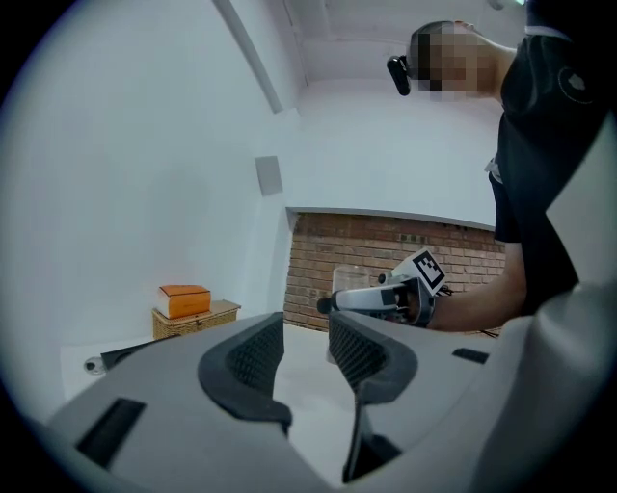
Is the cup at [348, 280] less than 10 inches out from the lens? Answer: yes
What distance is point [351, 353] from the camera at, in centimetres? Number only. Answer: 8.3
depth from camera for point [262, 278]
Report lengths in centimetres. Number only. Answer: 75.3
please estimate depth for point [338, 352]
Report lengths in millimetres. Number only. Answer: 97
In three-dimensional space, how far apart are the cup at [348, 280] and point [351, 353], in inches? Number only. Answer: 5.3
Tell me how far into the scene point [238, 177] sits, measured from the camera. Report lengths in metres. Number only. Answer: 0.639
